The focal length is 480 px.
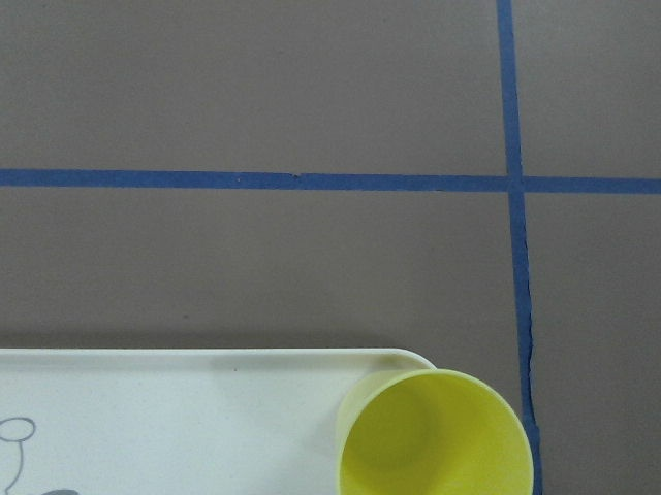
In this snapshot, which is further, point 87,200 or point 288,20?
point 288,20

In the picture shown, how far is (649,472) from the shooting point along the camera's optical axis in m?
0.279

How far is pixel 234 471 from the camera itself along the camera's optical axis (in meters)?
0.255

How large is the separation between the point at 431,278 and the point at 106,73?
22.3 cm

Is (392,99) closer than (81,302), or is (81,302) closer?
(81,302)

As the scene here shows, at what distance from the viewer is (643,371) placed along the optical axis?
0.940ft

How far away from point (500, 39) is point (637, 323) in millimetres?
196

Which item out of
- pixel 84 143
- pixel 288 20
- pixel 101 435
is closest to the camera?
pixel 101 435

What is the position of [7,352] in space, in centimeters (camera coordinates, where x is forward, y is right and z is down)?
(25.0, -16.9, 5.3)

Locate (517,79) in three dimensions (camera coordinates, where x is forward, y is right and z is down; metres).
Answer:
(0.303, 0.118, -0.108)

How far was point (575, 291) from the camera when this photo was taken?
0.289 metres

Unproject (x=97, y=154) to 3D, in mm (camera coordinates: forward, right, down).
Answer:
(271, -132, -54)

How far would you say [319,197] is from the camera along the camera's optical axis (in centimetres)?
28.1

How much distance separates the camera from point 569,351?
284mm

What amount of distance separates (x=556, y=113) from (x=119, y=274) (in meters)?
0.280

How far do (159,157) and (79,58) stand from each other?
0.248 feet

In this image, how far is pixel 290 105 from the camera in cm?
28.6

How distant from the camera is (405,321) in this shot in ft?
0.907

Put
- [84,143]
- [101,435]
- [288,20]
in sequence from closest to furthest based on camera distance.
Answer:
[101,435] < [84,143] < [288,20]

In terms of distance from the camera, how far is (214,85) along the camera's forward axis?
283 millimetres

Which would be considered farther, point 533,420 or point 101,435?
point 533,420

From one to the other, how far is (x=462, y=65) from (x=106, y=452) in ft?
0.990

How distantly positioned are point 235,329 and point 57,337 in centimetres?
9.4
